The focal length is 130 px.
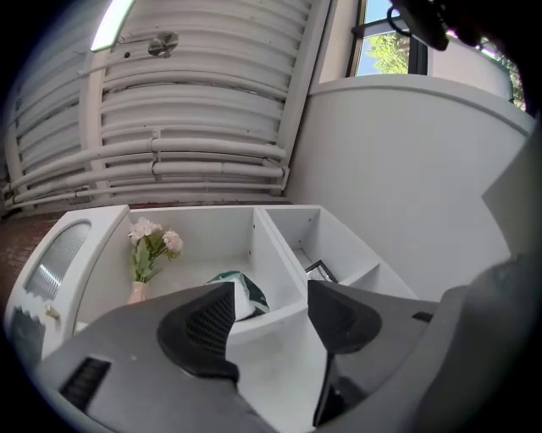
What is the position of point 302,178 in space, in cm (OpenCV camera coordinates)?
(28.4, -35.1, 112.7)

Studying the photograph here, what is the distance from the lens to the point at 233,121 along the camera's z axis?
1.034 meters

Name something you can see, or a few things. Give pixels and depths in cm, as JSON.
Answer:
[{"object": "pack", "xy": [245, 295], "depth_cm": 17.2}]

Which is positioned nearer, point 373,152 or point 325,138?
point 373,152

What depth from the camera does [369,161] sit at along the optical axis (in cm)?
58.6

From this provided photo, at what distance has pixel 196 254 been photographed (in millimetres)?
405

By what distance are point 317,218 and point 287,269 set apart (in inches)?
13.97

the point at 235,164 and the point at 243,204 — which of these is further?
the point at 243,204

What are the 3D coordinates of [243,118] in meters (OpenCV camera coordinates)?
(-0.276, -0.952, 1.053)

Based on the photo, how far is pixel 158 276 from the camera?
1.081 feet

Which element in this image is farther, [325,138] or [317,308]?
[325,138]

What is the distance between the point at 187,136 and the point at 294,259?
4.446 feet

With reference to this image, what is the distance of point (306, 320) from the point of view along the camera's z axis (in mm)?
183

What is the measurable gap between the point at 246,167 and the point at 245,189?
26.0 centimetres

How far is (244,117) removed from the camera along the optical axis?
3.452 feet

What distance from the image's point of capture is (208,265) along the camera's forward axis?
16.61 inches

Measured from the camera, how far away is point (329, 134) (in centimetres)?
81.8

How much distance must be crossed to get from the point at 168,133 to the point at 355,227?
166.8 cm
